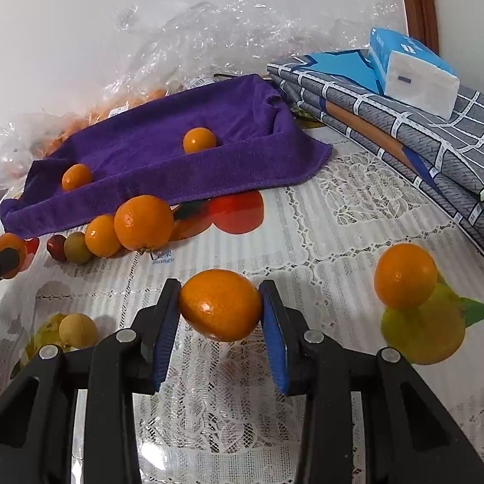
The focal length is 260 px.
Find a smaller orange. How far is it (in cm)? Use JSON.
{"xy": [220, 305], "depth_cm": 10.0}
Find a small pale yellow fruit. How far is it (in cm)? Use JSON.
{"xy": [78, 330], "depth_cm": 13.6}
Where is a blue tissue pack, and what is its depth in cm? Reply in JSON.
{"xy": [414, 71], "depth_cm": 17.4}
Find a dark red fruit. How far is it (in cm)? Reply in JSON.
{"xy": [57, 248], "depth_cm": 20.4}
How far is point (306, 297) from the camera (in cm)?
13.2
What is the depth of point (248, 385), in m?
0.106
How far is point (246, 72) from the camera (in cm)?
35.4
